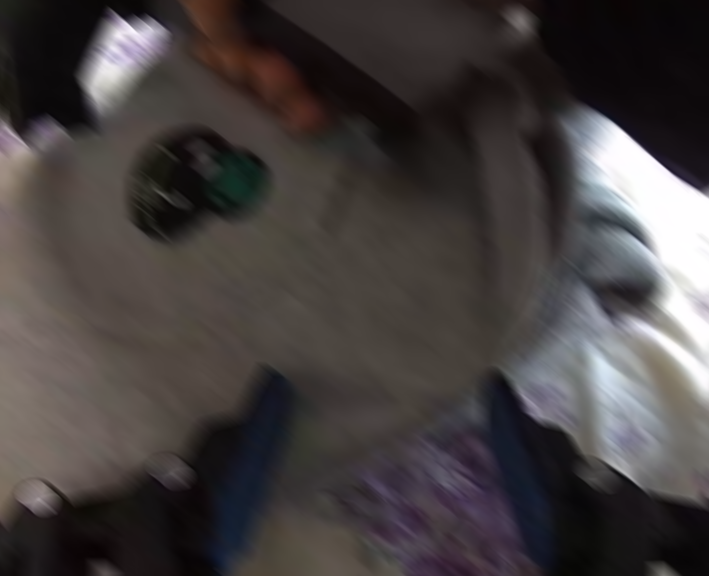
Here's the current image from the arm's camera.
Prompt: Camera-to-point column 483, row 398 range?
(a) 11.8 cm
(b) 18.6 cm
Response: a

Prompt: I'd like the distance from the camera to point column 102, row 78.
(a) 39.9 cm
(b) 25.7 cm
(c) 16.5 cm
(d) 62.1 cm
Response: b

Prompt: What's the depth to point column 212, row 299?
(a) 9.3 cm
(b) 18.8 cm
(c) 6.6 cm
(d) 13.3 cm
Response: d

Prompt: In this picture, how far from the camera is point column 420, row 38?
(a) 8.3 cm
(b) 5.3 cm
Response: a

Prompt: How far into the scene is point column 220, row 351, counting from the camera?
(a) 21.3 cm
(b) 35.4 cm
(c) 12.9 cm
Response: c

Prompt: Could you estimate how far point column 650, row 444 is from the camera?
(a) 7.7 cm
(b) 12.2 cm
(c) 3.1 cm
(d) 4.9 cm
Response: b

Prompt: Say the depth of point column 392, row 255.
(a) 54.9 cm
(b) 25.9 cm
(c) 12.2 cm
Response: c

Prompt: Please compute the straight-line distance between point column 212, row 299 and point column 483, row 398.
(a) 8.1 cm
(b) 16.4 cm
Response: a

